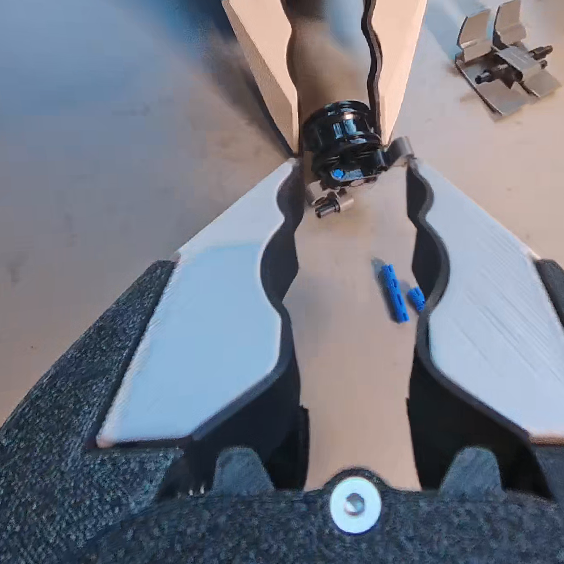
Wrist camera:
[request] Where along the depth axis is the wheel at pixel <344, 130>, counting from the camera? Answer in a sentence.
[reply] From where the picture was taken, the wheel at pixel <344, 130> is about 17.1 cm away.
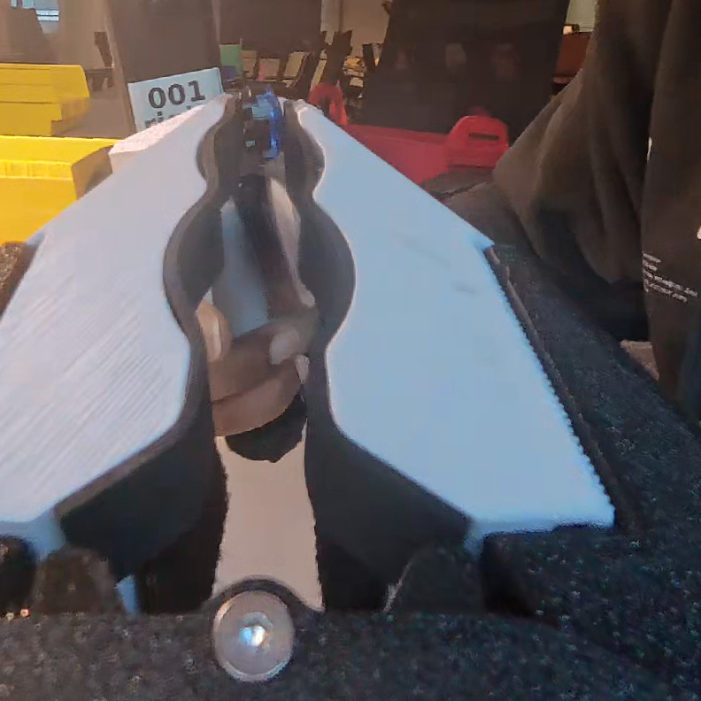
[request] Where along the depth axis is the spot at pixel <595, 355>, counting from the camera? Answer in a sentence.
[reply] From where the picture was taken, the spot at pixel <595, 355> is about 8.6 cm away.
